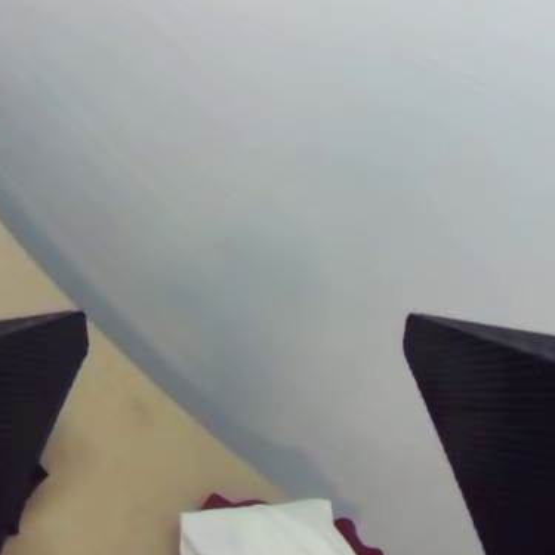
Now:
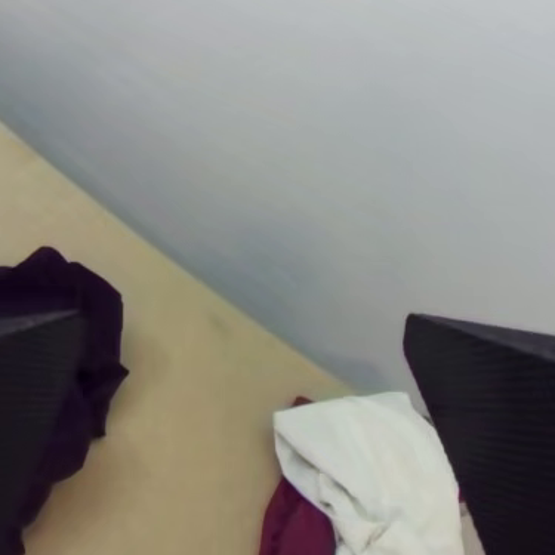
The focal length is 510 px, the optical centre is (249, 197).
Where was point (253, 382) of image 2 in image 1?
[168, 474]
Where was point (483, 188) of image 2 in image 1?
[442, 299]
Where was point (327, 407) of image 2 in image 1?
[236, 515]
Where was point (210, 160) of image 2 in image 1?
[158, 229]
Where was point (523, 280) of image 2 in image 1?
hidden
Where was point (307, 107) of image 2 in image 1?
[264, 190]
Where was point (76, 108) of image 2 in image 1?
[29, 151]
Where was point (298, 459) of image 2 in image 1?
out of view
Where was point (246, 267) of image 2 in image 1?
[184, 341]
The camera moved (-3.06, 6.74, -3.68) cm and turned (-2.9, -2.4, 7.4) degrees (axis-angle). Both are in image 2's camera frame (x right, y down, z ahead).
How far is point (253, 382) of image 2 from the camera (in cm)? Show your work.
Match in image 1: (168, 474)
Lens distortion: too large to triangulate
Depth by eye ≈ 49.6 cm
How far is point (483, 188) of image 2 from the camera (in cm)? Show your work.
Match in image 1: (442, 299)
Lens distortion: too large to triangulate
Depth by eye ≈ 56.3 cm
